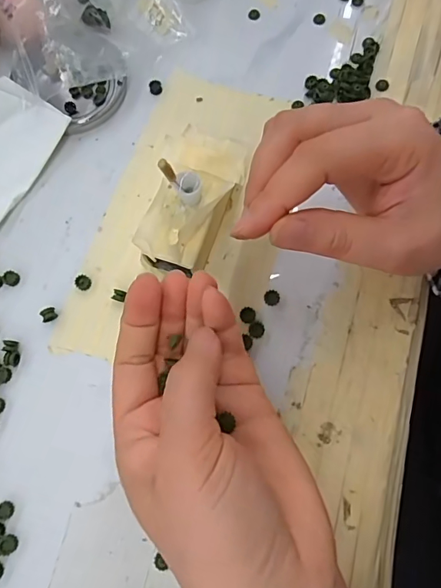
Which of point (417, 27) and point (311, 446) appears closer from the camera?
point (311, 446)

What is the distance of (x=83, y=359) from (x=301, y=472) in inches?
5.40

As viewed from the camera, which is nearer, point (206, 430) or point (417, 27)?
point (206, 430)

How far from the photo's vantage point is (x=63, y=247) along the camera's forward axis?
27.7 cm

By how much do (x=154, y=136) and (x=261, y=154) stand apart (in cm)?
13.3

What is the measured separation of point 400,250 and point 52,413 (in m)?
0.199

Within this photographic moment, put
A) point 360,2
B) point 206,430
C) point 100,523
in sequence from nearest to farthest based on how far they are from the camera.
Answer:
point 206,430 < point 100,523 < point 360,2

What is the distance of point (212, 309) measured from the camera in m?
0.196

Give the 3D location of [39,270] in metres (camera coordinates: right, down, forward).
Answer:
(-0.110, -0.015, 0.273)

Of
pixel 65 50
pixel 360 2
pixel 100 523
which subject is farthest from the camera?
pixel 360 2

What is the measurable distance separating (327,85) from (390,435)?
22.0cm

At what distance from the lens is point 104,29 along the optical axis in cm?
31.2

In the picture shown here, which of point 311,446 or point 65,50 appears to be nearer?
point 311,446

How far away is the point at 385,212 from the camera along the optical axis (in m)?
0.193

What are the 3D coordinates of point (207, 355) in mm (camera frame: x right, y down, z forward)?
(-5, 24, 182)

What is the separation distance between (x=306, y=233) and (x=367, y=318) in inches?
4.00

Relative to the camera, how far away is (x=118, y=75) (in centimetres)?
30.2

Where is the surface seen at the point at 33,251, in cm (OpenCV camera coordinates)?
(-11.6, -2.7, 27.6)

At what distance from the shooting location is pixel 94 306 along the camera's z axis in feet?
0.876

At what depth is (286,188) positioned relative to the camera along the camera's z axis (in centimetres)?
17.3

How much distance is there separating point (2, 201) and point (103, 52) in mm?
125

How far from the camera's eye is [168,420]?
16.4 cm

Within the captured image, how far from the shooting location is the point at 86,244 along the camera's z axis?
0.277 metres
